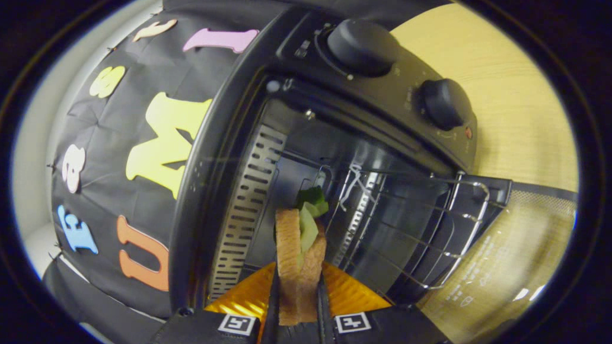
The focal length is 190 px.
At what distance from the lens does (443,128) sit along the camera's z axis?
0.300 feet

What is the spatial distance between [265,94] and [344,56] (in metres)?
0.042

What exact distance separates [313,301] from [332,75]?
5.60 inches

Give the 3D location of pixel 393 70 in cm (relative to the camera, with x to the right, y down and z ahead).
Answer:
(4.7, -6.4, 8.3)

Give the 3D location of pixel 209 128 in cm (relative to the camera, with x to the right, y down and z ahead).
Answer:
(-3.9, -2.1, 7.1)

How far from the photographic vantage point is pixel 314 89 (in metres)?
0.082

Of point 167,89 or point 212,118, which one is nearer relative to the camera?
point 212,118

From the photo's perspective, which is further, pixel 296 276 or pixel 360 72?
pixel 296 276

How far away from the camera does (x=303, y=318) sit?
0.089 meters

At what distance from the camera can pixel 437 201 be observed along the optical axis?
12.6 cm

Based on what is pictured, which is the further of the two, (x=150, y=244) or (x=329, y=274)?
(x=150, y=244)

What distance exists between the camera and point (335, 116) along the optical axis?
0.294 feet

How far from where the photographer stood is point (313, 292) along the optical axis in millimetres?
97

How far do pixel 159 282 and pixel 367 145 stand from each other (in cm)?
84.0

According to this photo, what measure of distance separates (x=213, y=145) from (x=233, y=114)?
0.017m

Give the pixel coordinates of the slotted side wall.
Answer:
(247, 209)

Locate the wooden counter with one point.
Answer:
(505,91)

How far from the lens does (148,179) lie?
51.4 centimetres

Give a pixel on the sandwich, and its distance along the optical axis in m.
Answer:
(299, 263), 0.107 m

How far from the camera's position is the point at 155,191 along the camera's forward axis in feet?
1.678
